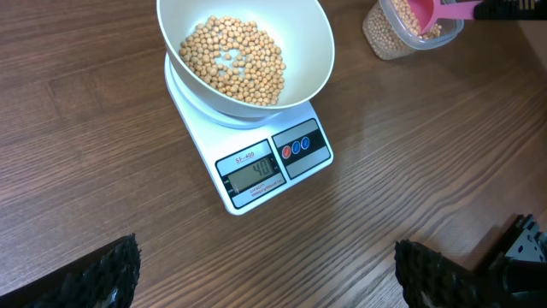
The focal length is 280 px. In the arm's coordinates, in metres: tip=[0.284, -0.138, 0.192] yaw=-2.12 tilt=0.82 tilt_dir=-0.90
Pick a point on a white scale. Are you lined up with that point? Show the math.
White scale: at (262, 153)
Where the gripper would land if it went straight down: (202, 243)
Error right in the picture ≈ 0.055 m
Error up in the picture ≈ 0.096 m
Picture right, in the arm's axes = (cos(yaw), sin(yaw)) = (cos(-2.12), sin(-2.12)) = (-0.522, -0.853)
Picture up, in the arm's axes = (-sin(yaw), cos(yaw)) = (0.853, -0.522)
Move = error right * picture right + error up * picture up = 0.055 * (-0.522, -0.853) + 0.096 * (0.853, -0.522) = (0.053, -0.097) m
Goal = tip + move = (0.284, -0.138) + (0.053, -0.097) = (0.337, -0.235) m
Length of the move = sqrt(0.053^2 + (-0.097)^2) = 0.111 m
Lined up (within 0.02 m)? 0.111 >= 0.02, so no
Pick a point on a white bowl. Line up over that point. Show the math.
White bowl: at (293, 20)
Where the gripper would land if it went straight down: (202, 243)
Error right in the picture ≈ 0.071 m
Error up in the picture ≈ 0.238 m
Picture right, in the arm's axes = (cos(yaw), sin(yaw)) = (cos(-2.12), sin(-2.12)) = (-0.522, -0.853)
Picture up, in the arm's axes = (-sin(yaw), cos(yaw)) = (0.853, -0.522)
Move = error right * picture right + error up * picture up = 0.071 * (-0.522, -0.853) + 0.238 * (0.853, -0.522) = (0.166, -0.185) m
Goal = tip + move = (0.284, -0.138) + (0.166, -0.185) = (0.450, -0.323) m
Length of the move = sqrt(0.166^2 + (-0.185)^2) = 0.249 m
Lined up before the move (within 0.02 m)? 0.249 >= 0.02, so no
